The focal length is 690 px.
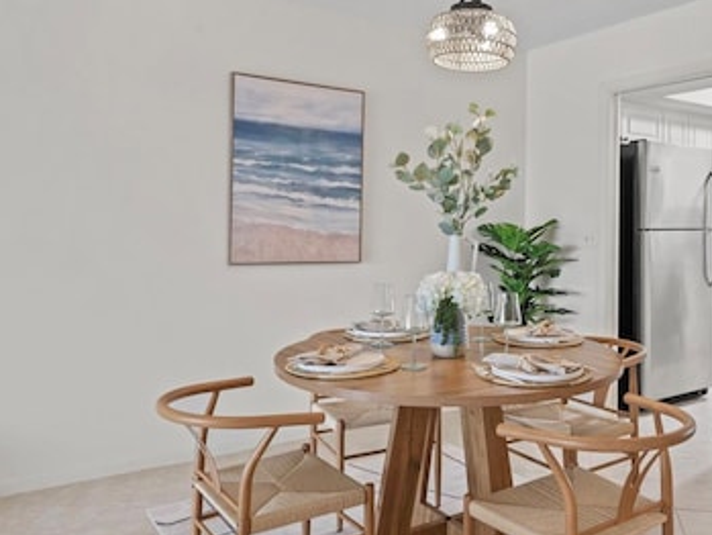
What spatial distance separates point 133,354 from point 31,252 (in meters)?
0.67

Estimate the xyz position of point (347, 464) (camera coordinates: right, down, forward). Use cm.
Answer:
(-2, 99, 363)

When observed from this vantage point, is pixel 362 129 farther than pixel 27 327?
Yes

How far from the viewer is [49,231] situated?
3459 millimetres

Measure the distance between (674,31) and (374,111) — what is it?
70.5 inches

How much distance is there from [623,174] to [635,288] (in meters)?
0.77

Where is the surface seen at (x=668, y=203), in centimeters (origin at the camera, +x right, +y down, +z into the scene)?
(211, -43, 440)

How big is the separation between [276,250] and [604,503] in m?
2.44

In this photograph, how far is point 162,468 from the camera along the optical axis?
12.2 feet

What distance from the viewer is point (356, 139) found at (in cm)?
408

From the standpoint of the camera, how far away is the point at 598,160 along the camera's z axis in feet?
13.6

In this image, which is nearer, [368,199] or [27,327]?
[27,327]

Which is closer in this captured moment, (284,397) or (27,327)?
(27,327)

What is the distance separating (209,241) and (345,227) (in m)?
0.77

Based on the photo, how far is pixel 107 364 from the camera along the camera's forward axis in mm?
3631

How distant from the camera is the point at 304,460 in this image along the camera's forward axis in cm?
239

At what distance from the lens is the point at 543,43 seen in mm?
4438

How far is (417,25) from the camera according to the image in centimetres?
419

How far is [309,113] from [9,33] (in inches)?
56.3

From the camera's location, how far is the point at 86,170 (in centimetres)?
351

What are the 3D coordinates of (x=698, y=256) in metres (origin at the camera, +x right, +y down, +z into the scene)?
(2.40, -0.07, 4.55)
